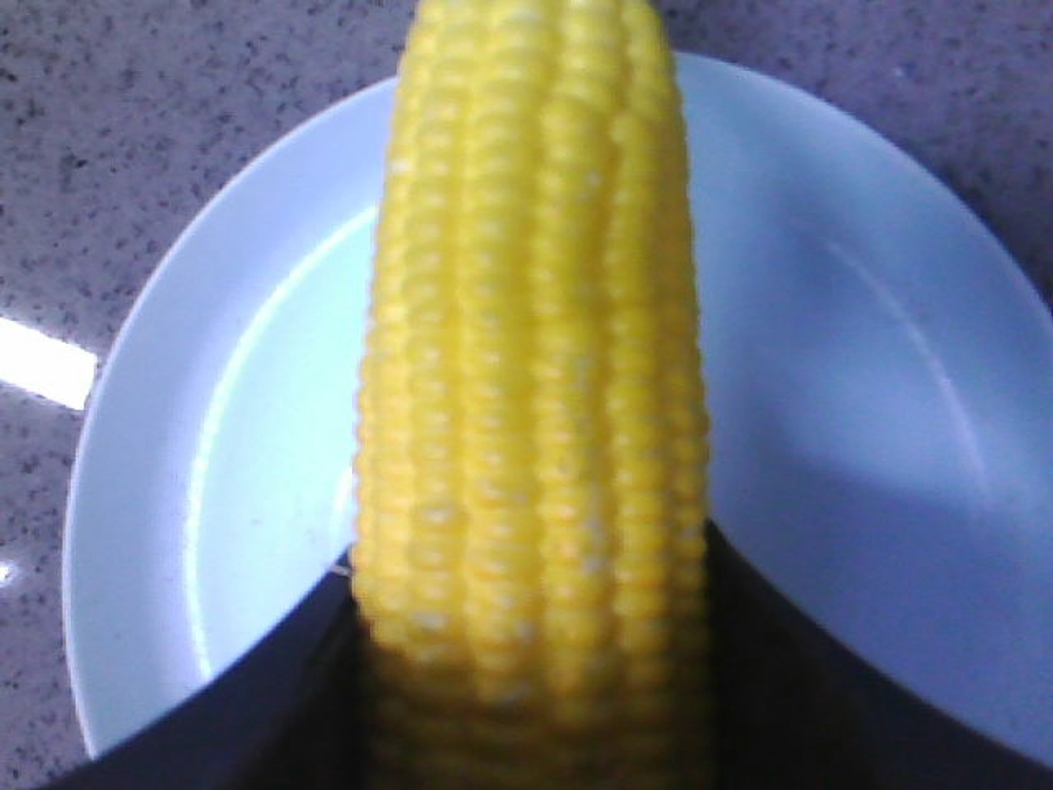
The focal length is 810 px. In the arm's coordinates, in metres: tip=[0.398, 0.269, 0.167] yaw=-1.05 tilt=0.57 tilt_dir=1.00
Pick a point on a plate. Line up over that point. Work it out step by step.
Plate: at (872, 413)
Spot straight below the gripper: (599, 572)
Error right in the image ≈ 0.050 m
Error up in the image ≈ 0.028 m
Image right, in the arm's axes = (cos(yaw), sin(yaw)) = (cos(-1.05), sin(-1.05)) = (0.498, -0.867)
Image up, in the arm's axes = (-sin(yaw), cos(yaw)) = (0.867, 0.498)
Move = error right × image right + error up × image up = 0.050 × (0.498, -0.867) + 0.028 × (0.867, 0.498) = (0.049, -0.029) m
New position = tip + move = (0.398, 0.269) + (0.049, -0.029) = (0.447, 0.240) m
Length of the move = √(0.049² + (-0.029)²) = 0.057 m
Lined up before moving (within 0.02 m)? 0.057 ≥ 0.02, so no
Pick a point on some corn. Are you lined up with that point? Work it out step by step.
Corn: at (535, 379)
Spot straight below the gripper: (599, 572)
Error right in the image ≈ 0.008 m (measured in the arm's xy plane; from this camera angle, the point appears left of the landing spot)
Error up in the image ≈ 0.028 m
Image right, in the arm's axes = (cos(yaw), sin(yaw)) = (cos(-1.05), sin(-1.05)) = (0.498, -0.867)
Image up, in the arm's axes = (-sin(yaw), cos(yaw)) = (0.867, 0.498)
Move = error right × image right + error up × image up = 0.008 × (0.498, -0.867) + 0.028 × (0.867, 0.498) = (0.028, 0.007) m
New position = tip + move = (0.398, 0.269) + (0.028, 0.007) = (0.426, 0.276) m
Length of the move = √(0.028² + 0.007²) = 0.029 m
Lined up (within 0.02 m)? 0.029 ≥ 0.02, so no
